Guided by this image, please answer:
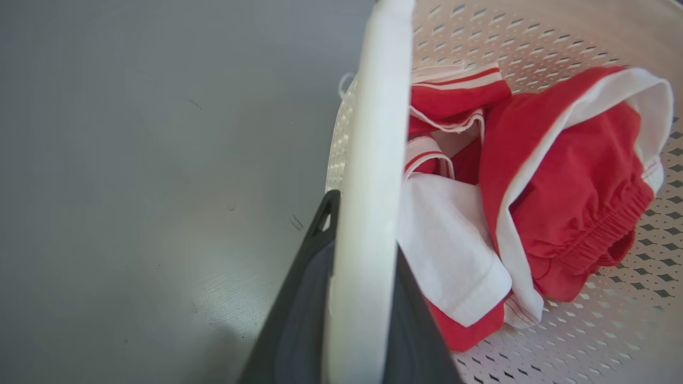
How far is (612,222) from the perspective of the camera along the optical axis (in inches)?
5.46

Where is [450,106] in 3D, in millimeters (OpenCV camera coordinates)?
(76, -53, 179)

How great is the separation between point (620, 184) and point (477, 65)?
114mm

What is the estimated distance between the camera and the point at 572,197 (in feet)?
0.454

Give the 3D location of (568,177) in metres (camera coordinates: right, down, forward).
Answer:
(0.125, -0.003, 0.138)

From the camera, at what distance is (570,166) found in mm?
139

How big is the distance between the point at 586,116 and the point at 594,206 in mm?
50

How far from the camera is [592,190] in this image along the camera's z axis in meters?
0.137

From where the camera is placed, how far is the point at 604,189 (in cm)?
13.5

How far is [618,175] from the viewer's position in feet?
0.429

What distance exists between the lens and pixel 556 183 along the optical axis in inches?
5.54

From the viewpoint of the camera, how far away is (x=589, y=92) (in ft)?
0.414

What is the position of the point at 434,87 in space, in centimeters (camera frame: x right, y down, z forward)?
(6.5, -6.6, 17.8)

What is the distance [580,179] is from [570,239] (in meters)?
0.037

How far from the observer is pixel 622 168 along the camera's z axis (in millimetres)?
129
